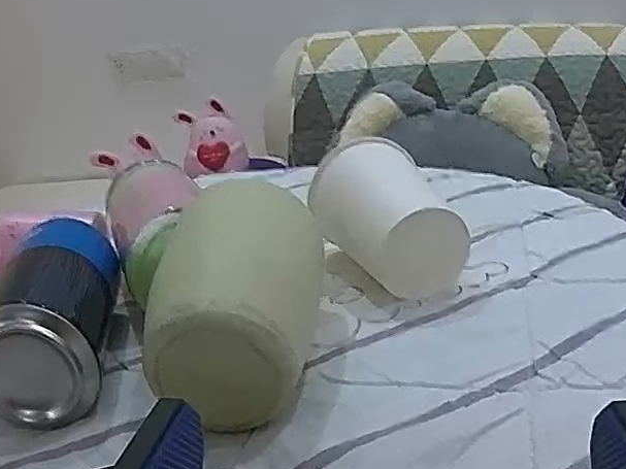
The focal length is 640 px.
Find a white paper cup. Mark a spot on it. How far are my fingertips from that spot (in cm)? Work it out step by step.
Where the fingertips would meet: pixel (399, 420), depth ≈ 12.9 cm
White paper cup: pixel (373, 202), depth ≈ 33.1 cm
Ahead = object depth - fingertip depth = 33.1 - 12.9 = 20.2 cm
Right of the fingertips ≈ -1.2 cm
Down from the fingertips ≈ -5.9 cm
Straight-line distance = √(ahead² + right² + down²) = √(20.2² + (-1.2)² + (-5.9)²) = 21.1 cm
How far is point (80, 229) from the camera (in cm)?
31.7
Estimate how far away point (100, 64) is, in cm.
152.4
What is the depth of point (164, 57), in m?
1.47
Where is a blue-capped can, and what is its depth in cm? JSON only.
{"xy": [35, 341], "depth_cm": 23.1}
